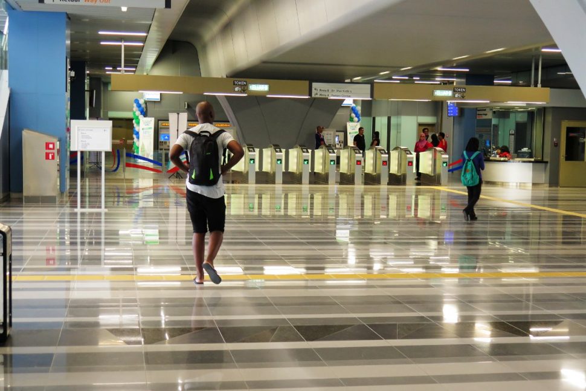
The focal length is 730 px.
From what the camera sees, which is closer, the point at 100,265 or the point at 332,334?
the point at 332,334

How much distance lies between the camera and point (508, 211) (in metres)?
15.4

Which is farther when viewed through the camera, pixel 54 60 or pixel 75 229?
pixel 54 60

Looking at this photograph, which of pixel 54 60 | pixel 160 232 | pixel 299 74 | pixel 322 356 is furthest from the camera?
pixel 299 74

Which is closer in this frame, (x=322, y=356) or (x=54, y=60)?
(x=322, y=356)

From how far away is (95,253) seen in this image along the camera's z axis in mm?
8883

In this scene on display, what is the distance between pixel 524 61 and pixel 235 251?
64.2 feet

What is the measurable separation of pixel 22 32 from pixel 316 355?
44.0 feet

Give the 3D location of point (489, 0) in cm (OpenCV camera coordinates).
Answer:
(296, -293, 1098)

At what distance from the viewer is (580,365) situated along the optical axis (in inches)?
189

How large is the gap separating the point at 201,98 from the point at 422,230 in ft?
87.1

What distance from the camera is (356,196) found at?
18.7m

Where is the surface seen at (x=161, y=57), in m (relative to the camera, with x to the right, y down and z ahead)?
(-6.52, -6.86, 36.19)

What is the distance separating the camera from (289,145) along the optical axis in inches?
1075

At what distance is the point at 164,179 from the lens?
23.7 m

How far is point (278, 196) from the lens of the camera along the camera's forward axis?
17.9m

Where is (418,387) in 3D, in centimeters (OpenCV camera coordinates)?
(73, 112, 425)

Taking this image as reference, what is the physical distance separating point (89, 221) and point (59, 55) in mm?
5660

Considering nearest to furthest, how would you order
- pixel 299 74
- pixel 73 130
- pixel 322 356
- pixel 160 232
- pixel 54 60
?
pixel 322 356 < pixel 160 232 < pixel 73 130 < pixel 54 60 < pixel 299 74

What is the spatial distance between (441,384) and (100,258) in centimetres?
525

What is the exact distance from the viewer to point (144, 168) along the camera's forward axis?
972 inches

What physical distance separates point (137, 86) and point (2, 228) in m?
17.3

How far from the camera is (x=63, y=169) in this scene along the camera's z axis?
54.4 feet
